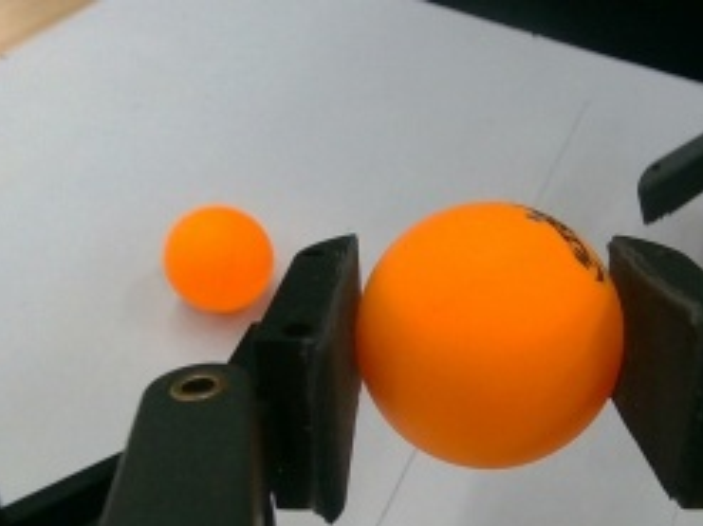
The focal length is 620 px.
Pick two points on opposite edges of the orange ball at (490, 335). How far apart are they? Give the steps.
True size ≈ 3.4 cm
Edges: (431, 217), (548, 451)
Size in pixels = √((548 − 431)² + (451 − 217)²) = 262 px
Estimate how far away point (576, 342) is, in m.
0.074
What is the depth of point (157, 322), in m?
0.239
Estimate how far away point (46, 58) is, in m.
0.339
